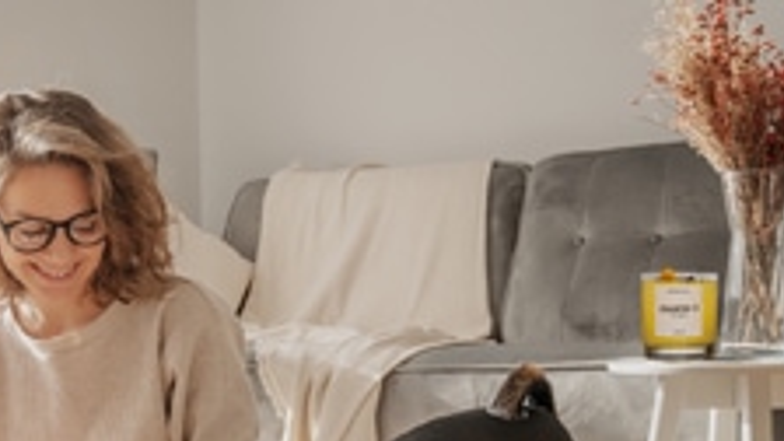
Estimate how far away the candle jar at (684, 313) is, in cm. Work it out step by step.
Endpoints: (672, 269), (672, 357)
Physical size ≈ 11.9 cm
Size in pixels = 357 − 269 = 88 px
Focal length ≈ 1780 px
Distance = focal length × physical size / size in pixels = 1780 × 11.9 / 88 = 240.7 cm
